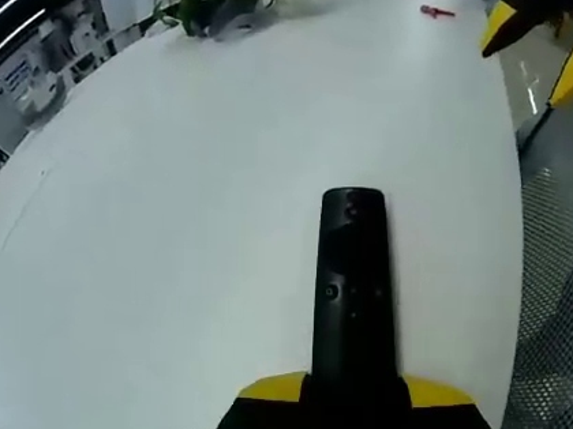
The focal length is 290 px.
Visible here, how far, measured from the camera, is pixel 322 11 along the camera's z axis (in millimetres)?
526

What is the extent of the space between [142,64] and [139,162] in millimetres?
437

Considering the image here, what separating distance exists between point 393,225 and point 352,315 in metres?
0.069

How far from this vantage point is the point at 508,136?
19.3 cm

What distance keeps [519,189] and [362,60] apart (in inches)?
9.66

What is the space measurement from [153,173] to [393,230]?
20.9cm

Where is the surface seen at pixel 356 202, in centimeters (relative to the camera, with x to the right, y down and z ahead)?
(3.6, -0.6, 14.7)

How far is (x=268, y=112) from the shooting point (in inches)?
10.37

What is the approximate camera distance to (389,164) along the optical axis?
0.193 m

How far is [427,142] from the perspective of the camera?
0.201 m

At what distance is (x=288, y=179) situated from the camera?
201mm

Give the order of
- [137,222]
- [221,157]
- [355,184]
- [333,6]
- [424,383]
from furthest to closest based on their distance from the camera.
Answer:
[333,6] → [221,157] → [137,222] → [355,184] → [424,383]

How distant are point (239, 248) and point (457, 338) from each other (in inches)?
5.21

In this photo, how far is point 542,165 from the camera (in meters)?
0.156

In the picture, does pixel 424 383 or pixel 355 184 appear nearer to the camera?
pixel 424 383

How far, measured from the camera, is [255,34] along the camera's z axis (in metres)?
0.462

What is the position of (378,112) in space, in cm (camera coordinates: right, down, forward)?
(7.7, -9.2, 23.5)

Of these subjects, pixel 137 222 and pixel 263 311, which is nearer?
pixel 263 311

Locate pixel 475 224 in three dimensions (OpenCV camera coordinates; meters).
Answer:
(0.115, 0.005, 0.149)

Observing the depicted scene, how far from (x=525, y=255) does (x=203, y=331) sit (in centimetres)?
19.7

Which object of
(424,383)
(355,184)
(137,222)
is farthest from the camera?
(137,222)

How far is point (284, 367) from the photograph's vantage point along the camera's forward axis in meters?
0.126

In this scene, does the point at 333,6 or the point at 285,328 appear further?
the point at 333,6
